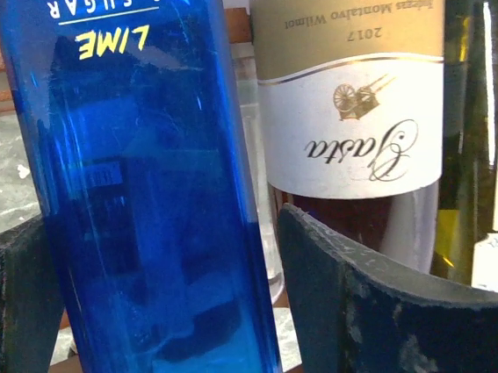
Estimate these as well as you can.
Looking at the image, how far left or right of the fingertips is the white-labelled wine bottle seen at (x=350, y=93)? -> For the white-labelled wine bottle seen at (x=350, y=93): 6 centimetres right.
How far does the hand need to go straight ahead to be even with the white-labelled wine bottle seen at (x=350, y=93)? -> Something like 2 centimetres.
